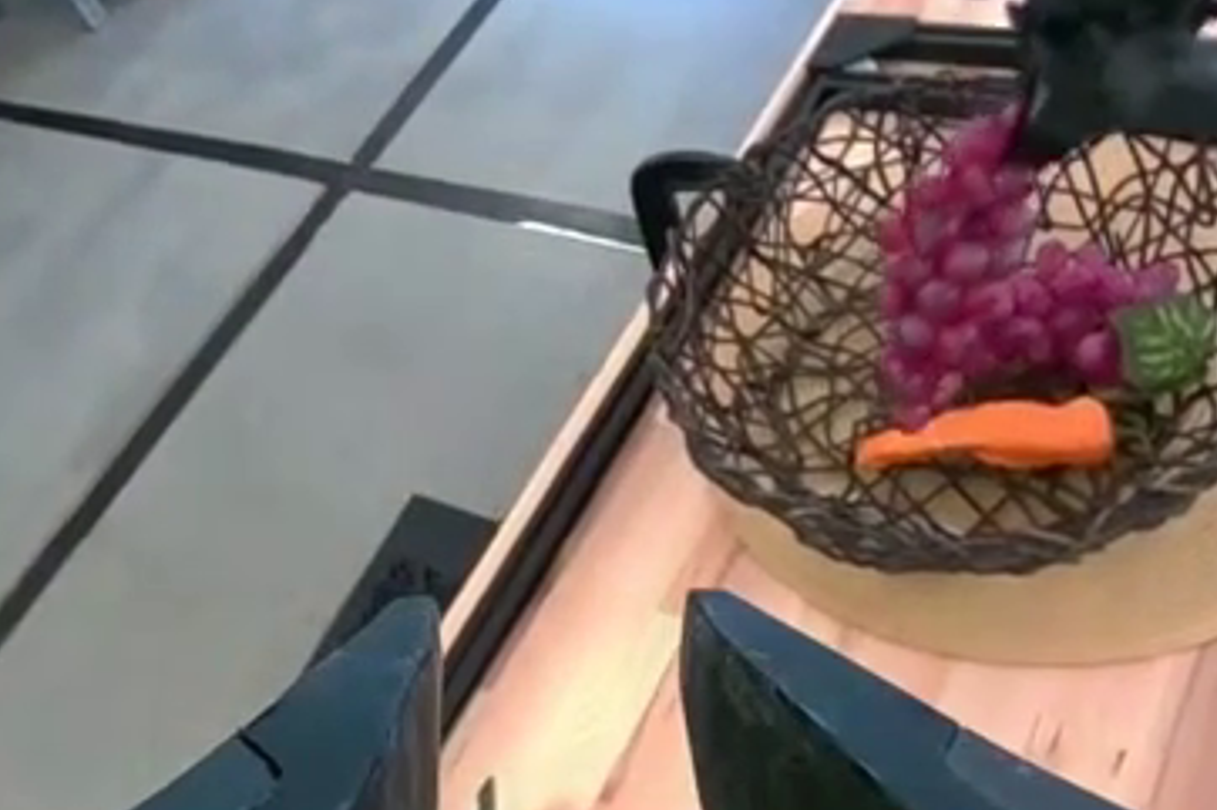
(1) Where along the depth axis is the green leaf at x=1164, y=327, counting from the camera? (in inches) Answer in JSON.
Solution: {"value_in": 21.4}
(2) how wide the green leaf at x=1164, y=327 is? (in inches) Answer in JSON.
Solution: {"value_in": 1.9}
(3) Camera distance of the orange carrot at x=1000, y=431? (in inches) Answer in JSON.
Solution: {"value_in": 22.2}
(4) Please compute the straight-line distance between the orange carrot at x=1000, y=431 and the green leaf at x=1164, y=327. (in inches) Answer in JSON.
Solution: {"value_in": 3.6}
